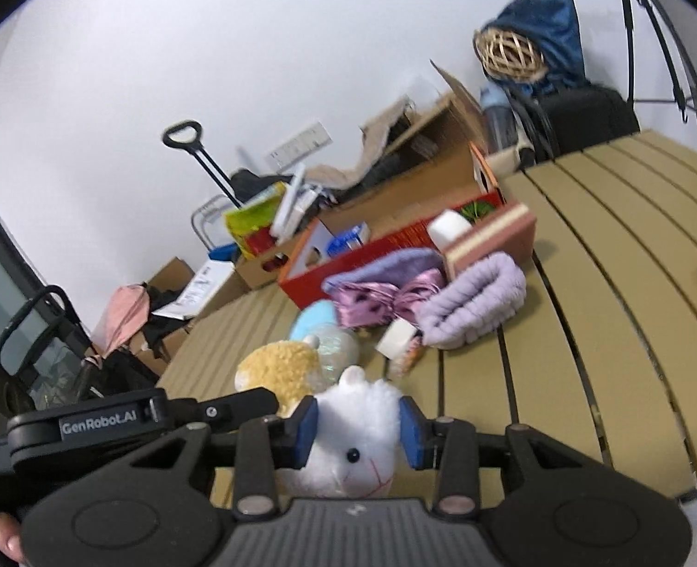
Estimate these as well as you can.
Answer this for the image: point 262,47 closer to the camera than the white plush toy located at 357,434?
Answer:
No
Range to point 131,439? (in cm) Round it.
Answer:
10 cm
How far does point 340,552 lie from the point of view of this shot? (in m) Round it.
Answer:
0.04 m
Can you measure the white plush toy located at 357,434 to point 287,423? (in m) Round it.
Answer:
0.04 m
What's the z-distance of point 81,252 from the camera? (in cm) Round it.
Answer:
165 cm
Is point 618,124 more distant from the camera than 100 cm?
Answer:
No
